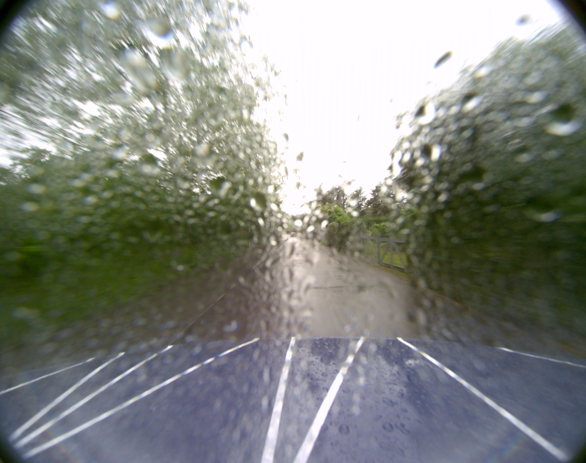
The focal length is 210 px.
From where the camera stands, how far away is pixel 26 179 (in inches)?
114

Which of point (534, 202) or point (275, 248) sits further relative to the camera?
point (275, 248)

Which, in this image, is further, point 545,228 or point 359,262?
point 359,262

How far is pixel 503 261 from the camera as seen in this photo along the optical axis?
338cm

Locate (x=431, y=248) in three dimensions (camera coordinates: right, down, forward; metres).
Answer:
(3.31, 0.35, 4.95)

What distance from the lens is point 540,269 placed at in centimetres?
282

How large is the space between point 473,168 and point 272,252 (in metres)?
13.8

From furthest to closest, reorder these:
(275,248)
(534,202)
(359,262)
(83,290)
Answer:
(275,248), (359,262), (83,290), (534,202)

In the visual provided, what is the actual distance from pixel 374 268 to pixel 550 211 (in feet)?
19.1

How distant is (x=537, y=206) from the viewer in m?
2.78

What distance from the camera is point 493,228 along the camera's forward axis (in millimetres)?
3392

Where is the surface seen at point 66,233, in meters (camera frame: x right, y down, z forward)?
(-4.79, 0.00, 4.33)

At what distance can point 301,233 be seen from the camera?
69771 millimetres

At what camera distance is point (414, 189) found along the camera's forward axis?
417 cm

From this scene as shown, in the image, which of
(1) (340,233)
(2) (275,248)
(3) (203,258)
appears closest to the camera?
(3) (203,258)

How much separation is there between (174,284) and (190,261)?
1.62m

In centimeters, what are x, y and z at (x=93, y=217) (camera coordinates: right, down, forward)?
(-503, -40, 515)

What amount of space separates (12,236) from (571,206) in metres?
7.28

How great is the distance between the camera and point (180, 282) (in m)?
6.25

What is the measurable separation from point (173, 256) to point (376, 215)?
33071 millimetres

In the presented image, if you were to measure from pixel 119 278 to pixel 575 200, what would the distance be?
24.8 feet

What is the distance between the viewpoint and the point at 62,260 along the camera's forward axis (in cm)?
395

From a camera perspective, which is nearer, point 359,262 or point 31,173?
point 31,173
